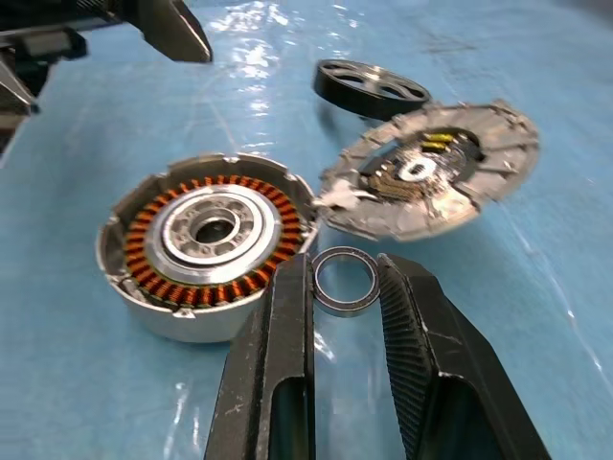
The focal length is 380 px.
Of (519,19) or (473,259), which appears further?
(519,19)

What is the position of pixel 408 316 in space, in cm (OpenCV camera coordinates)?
(2.1, 1.7, 7.3)

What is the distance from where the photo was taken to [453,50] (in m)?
0.357

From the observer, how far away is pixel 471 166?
14.9 centimetres

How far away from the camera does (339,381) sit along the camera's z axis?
0.148 metres

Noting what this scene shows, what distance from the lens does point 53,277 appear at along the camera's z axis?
0.186m

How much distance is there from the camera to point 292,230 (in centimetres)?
16.7

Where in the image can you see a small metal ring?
(344, 281)

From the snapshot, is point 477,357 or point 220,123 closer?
point 477,357

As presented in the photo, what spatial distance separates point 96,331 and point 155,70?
0.861 feet

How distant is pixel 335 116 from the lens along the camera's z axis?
0.281m

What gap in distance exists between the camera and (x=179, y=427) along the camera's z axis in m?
0.138

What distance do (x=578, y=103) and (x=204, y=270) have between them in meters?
0.310

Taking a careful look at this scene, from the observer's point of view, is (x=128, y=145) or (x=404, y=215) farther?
(x=128, y=145)

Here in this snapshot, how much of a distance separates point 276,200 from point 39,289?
0.402 ft

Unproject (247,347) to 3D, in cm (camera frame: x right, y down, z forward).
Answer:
(-0.9, 2.1, 6.6)

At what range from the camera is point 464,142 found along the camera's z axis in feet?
0.537

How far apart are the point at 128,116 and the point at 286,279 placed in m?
0.265
